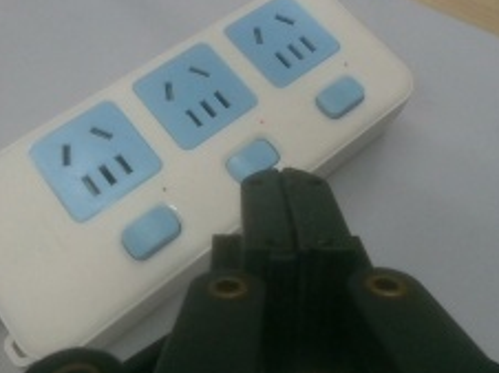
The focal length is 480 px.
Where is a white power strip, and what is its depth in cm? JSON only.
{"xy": [87, 215], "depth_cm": 15.3}
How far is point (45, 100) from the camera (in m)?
0.201
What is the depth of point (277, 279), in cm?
7.9
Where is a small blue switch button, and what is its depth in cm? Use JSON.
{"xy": [151, 230], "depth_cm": 15.2}
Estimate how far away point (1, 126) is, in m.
0.195
